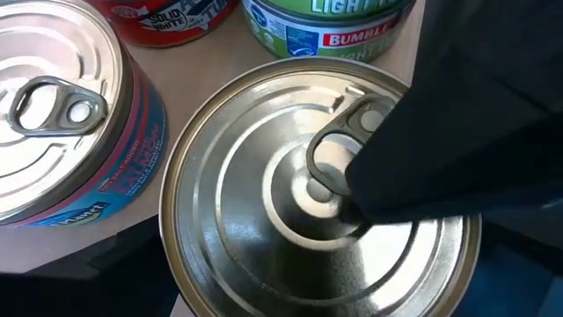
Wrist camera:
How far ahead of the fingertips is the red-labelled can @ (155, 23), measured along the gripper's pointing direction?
41 millimeters.

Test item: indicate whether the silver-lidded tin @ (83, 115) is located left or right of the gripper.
Left.

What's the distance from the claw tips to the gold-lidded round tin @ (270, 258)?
33 millimeters.

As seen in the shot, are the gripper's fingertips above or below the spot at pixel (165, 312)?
Above.

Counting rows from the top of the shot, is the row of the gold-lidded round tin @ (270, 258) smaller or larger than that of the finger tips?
Larger.

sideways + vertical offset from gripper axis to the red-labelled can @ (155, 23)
Left: 67 millimeters, up: 70 millimeters.

